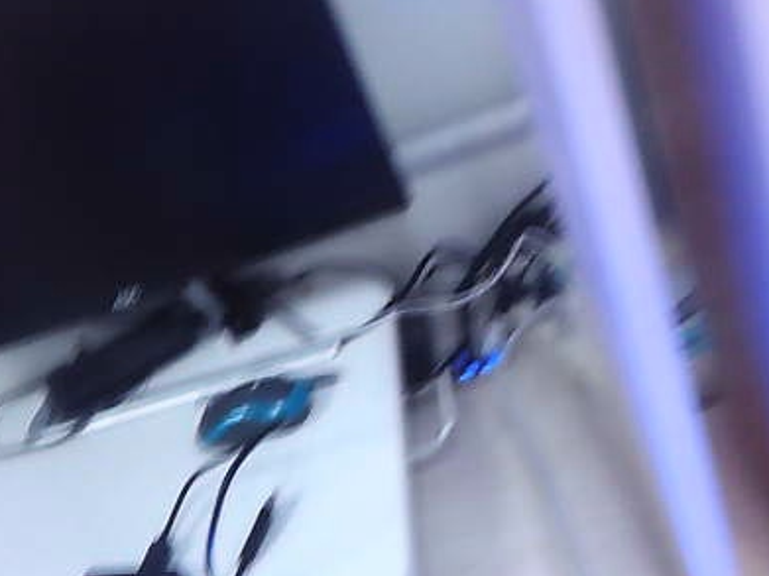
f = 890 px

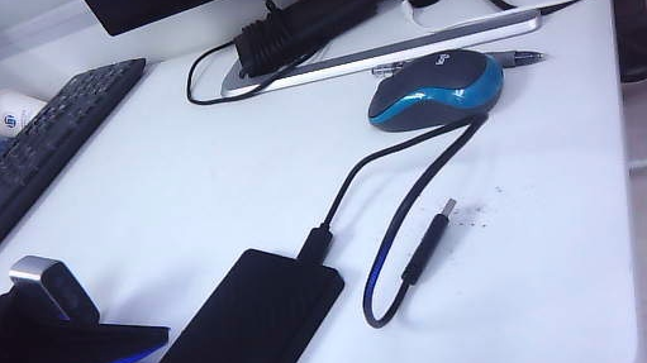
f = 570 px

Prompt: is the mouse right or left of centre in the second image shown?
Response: right

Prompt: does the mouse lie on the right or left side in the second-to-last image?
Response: left

